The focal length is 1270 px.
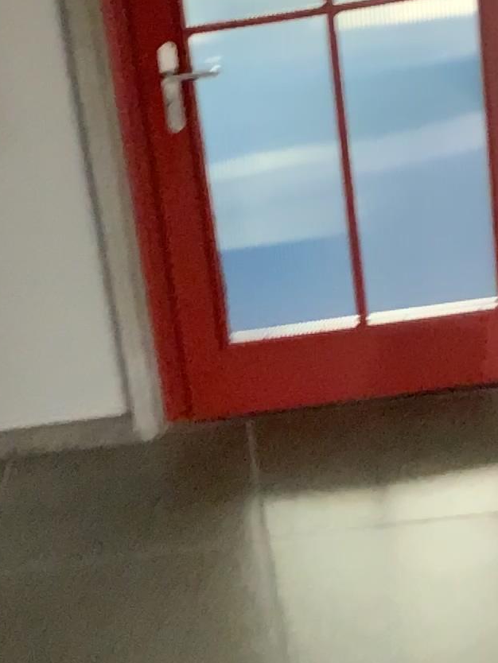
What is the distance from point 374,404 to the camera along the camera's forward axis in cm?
359

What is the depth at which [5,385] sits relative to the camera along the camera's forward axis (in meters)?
3.51

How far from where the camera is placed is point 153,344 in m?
3.53

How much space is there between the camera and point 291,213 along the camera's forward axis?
3436 mm

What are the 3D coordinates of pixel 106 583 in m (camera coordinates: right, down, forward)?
(-0.32, 0.56, 2.86)

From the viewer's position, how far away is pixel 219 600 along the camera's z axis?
2.73 metres

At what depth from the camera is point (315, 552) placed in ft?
9.43

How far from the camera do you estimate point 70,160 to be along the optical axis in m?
3.32

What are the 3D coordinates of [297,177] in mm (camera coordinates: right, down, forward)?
(129, -413, 3405)

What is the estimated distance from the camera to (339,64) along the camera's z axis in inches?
131

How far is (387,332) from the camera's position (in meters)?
3.56
